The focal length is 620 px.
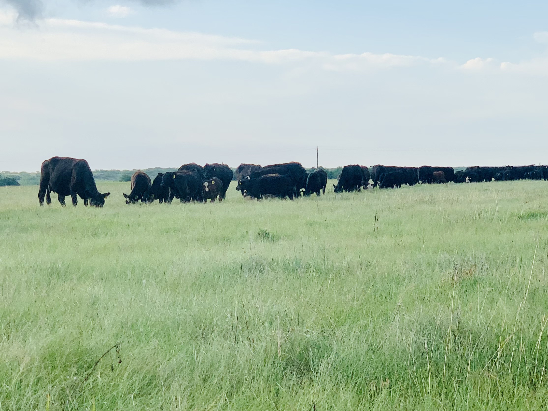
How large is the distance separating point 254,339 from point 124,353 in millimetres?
905

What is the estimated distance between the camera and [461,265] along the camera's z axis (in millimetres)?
7694

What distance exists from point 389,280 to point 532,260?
2117mm

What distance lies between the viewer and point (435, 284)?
264 inches

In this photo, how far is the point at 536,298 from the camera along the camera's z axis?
19.4 ft

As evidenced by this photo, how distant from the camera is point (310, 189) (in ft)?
129

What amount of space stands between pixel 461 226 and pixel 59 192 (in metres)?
19.6

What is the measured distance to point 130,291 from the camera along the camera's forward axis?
6.14 m

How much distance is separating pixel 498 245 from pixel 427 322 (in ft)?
19.1

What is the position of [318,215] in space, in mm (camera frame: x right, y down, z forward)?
(1241, 283, 17916)

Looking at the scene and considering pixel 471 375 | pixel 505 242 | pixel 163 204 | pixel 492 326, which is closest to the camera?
pixel 471 375

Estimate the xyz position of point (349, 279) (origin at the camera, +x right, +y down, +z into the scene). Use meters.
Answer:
(0.80, 0.79, 6.80)

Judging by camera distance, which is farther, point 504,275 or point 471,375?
point 504,275

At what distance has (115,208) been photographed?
75.4ft

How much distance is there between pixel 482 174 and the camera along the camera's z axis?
78529mm

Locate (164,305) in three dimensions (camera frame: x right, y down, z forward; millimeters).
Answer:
(-976, 891, 5456)

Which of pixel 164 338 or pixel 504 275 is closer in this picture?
pixel 164 338

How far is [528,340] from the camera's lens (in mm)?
4444

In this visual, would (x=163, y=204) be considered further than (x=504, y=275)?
Yes

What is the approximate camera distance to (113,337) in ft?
14.4

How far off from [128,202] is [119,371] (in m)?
25.0

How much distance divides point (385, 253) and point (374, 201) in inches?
632

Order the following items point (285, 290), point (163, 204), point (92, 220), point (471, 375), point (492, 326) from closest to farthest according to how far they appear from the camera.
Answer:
point (471, 375) < point (492, 326) < point (285, 290) < point (92, 220) < point (163, 204)
